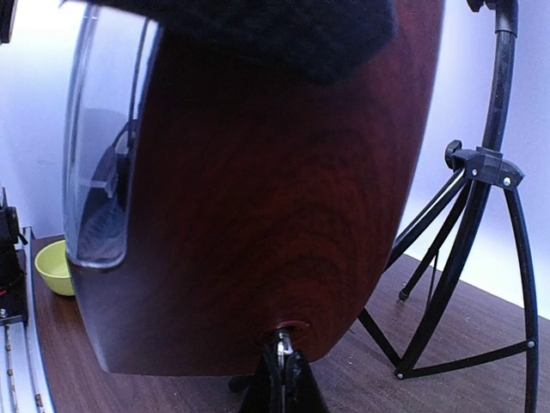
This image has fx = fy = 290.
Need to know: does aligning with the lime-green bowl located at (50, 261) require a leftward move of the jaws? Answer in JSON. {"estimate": true}
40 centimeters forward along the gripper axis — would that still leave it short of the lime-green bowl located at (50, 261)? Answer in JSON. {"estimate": false}
